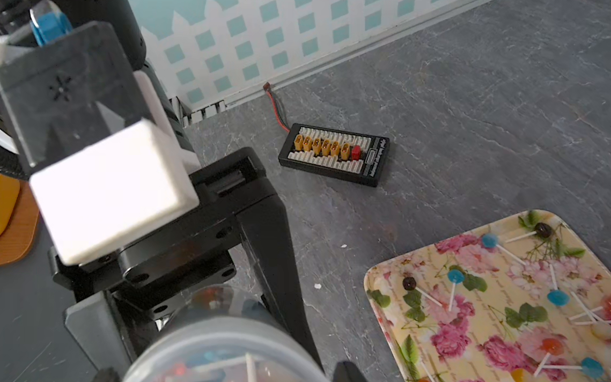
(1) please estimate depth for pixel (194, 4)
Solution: From the look of it, pixel (194, 4) is 57.3 cm from the camera.
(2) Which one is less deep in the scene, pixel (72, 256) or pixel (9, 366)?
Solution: In the depth comparison of pixel (72, 256) and pixel (9, 366), the closer one is pixel (72, 256).
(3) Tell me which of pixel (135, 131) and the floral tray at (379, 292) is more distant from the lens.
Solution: Of pixel (135, 131) and the floral tray at (379, 292), the camera is farther from the floral tray at (379, 292).
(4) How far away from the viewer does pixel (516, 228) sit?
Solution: The distance between the lens and pixel (516, 228) is 47.2 cm.
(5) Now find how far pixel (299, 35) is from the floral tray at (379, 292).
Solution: The actual distance between the floral tray at (379, 292) and pixel (299, 35) is close to 46.1 cm.
